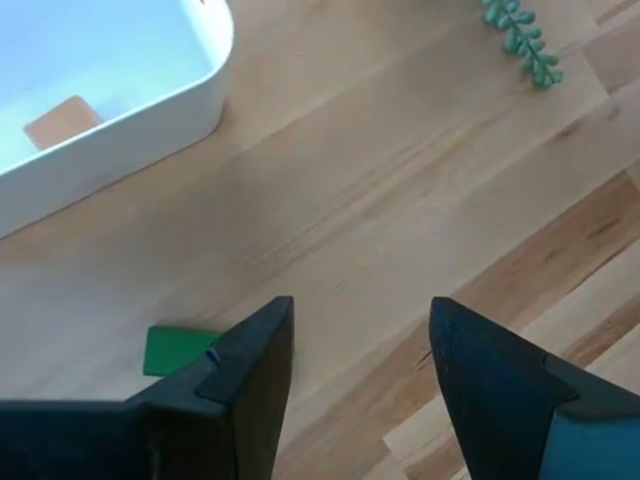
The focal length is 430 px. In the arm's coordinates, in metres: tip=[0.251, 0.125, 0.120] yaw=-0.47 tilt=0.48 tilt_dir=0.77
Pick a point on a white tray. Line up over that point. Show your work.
White tray: pixel (210, 82)
Going straight down, the gripper lands at: (309, 302)
Offset right in the image ≈ -0.048 m
Offset up in the image ≈ 0.086 m
Image right, in the arm's axes = (cos(yaw), sin(yaw)) = (cos(-0.47), sin(-0.47)) = (0.892, -0.453)
Image up, in the arm's axes = (-sin(yaw), cos(yaw)) = (0.453, 0.892)
Move = offset right · image right + offset up · image up = -0.048 · (0.892, -0.453) + 0.086 · (0.453, 0.892) = (-0.004, 0.098) m
Target = tip + move = (0.251, 0.125) + (-0.004, 0.098) = (0.247, 0.223) m
Distance to move = √((-0.004)² + 0.098²) = 0.098 m
Lined up before moving (within 0.02 m)? 0.098 ≥ 0.02, so no
